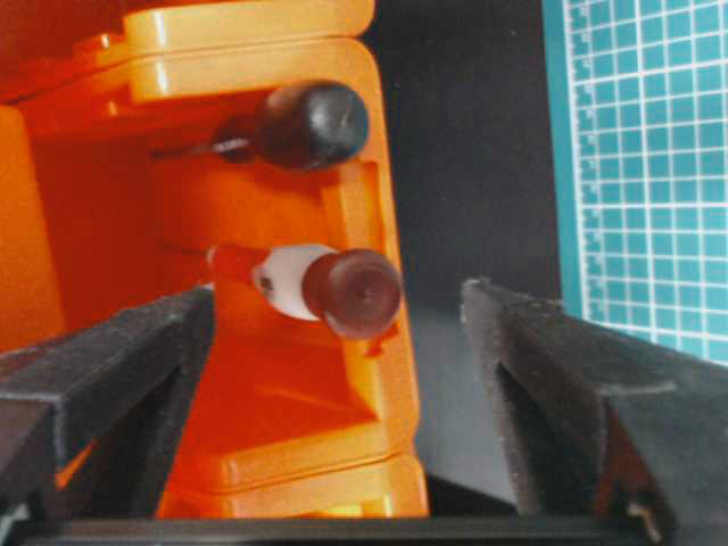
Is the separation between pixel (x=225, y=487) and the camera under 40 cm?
yes
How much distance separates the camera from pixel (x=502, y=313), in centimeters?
approx. 12.5 cm
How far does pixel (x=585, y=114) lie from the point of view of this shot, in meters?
approx. 0.296 m
